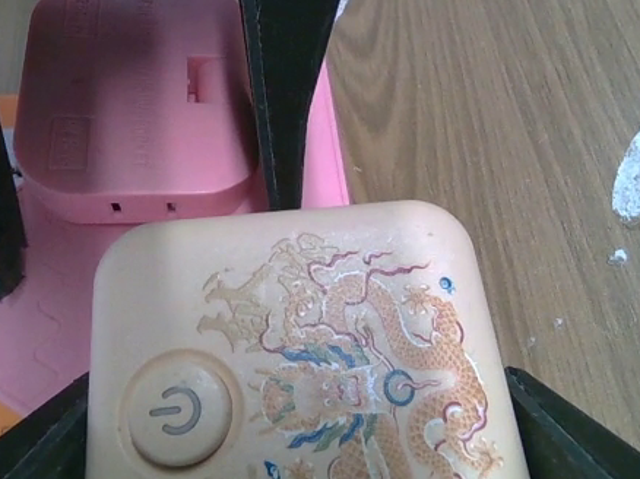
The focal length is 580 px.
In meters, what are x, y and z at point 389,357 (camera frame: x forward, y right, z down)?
(0.076, 0.009, 0.015)

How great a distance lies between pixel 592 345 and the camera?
0.145m

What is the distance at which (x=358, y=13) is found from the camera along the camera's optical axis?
20.1 cm

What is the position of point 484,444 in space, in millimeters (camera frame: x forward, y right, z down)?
(73, 20, 25)

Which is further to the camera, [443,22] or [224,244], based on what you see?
[443,22]

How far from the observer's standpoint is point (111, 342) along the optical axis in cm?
7.6

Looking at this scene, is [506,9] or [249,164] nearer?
[249,164]

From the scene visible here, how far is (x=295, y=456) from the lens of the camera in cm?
7.1

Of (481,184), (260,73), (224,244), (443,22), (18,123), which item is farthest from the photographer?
(443,22)

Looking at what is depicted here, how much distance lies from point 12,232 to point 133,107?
0.136 feet

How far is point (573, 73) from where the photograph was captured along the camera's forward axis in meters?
0.167

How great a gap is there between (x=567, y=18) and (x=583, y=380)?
107mm

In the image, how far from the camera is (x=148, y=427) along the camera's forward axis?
7.1cm

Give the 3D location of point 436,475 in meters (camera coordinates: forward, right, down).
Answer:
(0.071, 0.014, 0.028)

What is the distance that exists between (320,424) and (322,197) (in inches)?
3.04

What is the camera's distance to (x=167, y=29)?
0.137 metres

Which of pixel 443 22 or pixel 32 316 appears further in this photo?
pixel 443 22

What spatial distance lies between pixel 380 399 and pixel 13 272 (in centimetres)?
9.9

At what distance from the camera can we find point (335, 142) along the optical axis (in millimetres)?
152

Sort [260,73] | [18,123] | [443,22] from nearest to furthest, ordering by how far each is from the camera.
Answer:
[260,73]
[18,123]
[443,22]

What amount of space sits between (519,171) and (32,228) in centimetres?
13.1

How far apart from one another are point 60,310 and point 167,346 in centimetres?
7.3

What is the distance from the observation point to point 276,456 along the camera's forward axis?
0.071 meters
